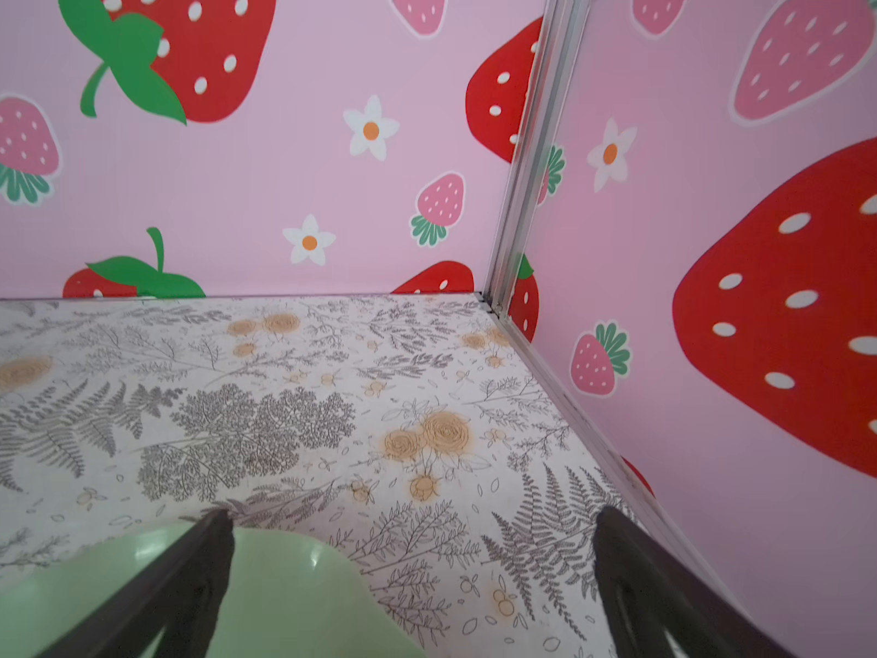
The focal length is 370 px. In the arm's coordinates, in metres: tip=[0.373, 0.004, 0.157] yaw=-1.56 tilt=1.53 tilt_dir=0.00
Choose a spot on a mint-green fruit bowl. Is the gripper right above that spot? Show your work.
Mint-green fruit bowl: pixel (301, 606)
Where the gripper would land: below the picture
Offset right in the picture ≈ -0.038 m
Offset up in the picture ≈ 0.025 m
Picture right, in the arm's axes = (cos(yaw), sin(yaw)) = (cos(-1.56), sin(-1.56)) = (0.011, -1.000)
Picture up, in the arm's axes = (-sin(yaw), cos(yaw)) = (1.000, 0.011)
Move = offset right × picture right + offset up × picture up = -0.038 × (0.011, -1.000) + 0.025 × (1.000, 0.011) = (0.025, 0.038) m
Target = tip + move = (0.373, 0.004) + (0.025, 0.038) = (0.398, 0.042) m
Length of the move = √(0.025² + 0.038²) = 0.045 m
Lined up (within 0.02 m)? 0.045 ≥ 0.02, so no
